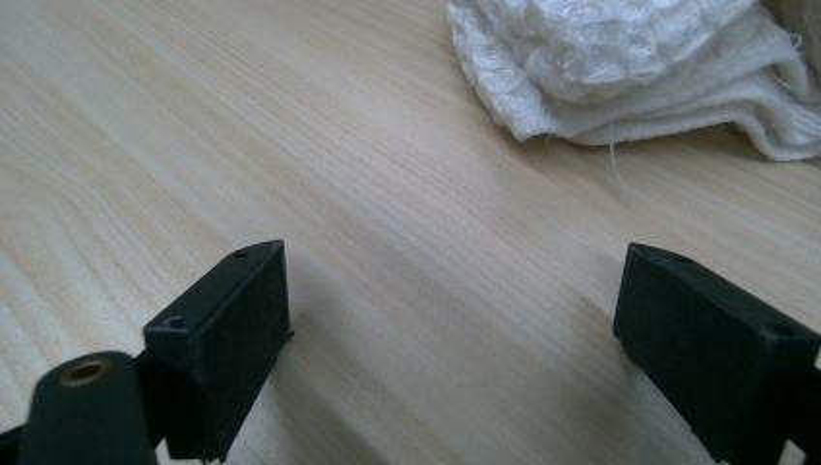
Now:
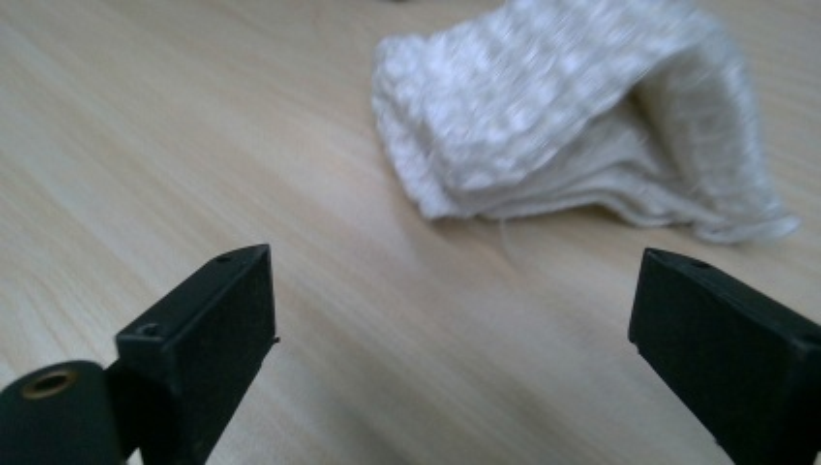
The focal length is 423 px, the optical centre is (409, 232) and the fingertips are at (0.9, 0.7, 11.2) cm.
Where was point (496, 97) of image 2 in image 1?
out of view
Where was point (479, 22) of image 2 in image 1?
out of view
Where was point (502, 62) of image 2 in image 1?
out of view
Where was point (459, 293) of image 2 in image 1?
[555, 229]
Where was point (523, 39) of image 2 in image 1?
out of view
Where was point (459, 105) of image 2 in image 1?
out of view
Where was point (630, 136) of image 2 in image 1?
[785, 36]
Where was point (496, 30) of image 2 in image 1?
out of view
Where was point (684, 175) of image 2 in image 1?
out of view
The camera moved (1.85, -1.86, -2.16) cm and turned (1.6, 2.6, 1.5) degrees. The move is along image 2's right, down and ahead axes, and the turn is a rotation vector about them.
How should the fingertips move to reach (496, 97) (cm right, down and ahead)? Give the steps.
Same point in image 1: out of view, so can't triangulate
Estimated depth ≈ 12.1 cm
Right of the camera = (x − centre x) × depth / focal length = (496 − 409) × 12.1 / 423 = 2.5 cm
Down from the camera = (y − centre y) × depth / focal length = (97 − 232) × 12.1 / 423 = -3.9 cm
Offset = (right, down, depth) − fingertips = (2.5, -3.9, 12.1) − (0.9, 0.7, 11.2) = (1.6, -4.6, 0.9) cm
Between the fingers? no
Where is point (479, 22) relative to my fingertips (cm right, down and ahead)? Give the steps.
Same point in image 1: out of view, so can't triangulate
Estimated depth ≈ 14.8 cm
Right of the camera = (x − centre x) × depth / focal length = (479 − 409) × 14.8 / 423 = 2.4 cm
Down from the camera = (y − centre y) × depth / focal length = (22 − 232) × 14.8 / 423 = -7.3 cm
Offset = (right, down, depth) − fingertips = (2.4, -7.3, 14.8) − (0.9, 0.7, 11.2) = (1.5, -8.0, 3.6) cm
Between the fingers? no
